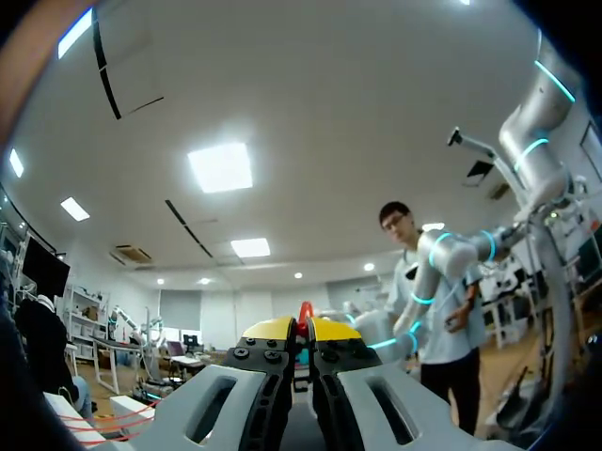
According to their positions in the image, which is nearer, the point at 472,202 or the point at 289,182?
the point at 289,182

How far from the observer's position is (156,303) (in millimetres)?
4701

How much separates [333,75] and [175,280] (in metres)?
5.20

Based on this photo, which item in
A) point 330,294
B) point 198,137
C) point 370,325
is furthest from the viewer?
point 330,294

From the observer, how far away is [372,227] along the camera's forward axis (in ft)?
11.04

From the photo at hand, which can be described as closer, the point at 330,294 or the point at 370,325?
the point at 370,325

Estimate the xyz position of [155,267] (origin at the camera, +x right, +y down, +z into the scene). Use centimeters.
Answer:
(-346.5, 80.9, 360.9)

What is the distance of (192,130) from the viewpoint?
4.553 feet

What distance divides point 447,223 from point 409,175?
2.33 m

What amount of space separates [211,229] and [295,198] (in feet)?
4.55

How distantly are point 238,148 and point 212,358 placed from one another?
105.95 inches

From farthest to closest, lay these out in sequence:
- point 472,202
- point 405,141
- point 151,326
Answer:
point 472,202 → point 151,326 → point 405,141

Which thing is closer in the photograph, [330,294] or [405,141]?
[405,141]

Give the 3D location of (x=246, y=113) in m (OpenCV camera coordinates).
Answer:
(-0.484, -0.986, 1.384)

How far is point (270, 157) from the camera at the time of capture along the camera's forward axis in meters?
1.84

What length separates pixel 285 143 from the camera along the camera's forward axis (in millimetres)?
1727

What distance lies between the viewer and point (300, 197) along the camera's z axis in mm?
2450

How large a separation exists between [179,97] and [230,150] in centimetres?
73.3

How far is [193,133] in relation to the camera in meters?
1.42

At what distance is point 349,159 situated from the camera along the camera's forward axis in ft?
6.50

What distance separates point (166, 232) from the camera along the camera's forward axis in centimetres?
261.5

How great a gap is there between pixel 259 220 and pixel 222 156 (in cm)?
121.1

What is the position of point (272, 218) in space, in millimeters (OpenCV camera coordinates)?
(-464, -194, 2754)
